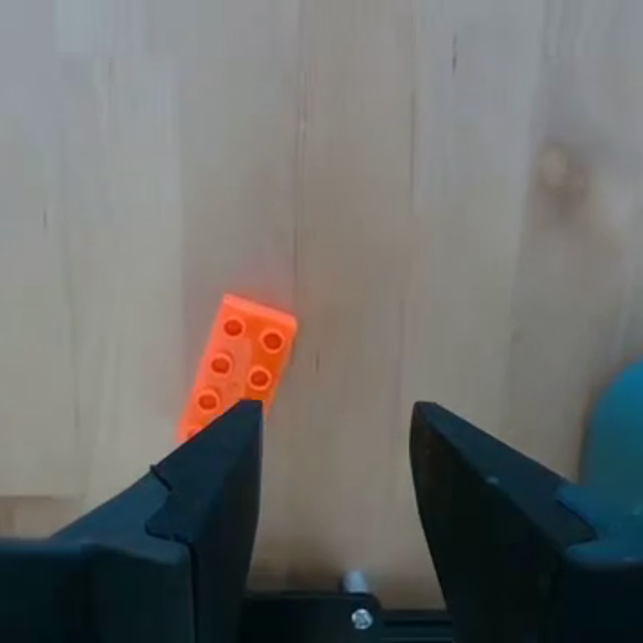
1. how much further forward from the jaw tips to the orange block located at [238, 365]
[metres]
approx. 0.117 m
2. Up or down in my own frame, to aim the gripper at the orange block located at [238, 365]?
down
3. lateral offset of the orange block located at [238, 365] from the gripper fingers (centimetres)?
2.9 cm to the left
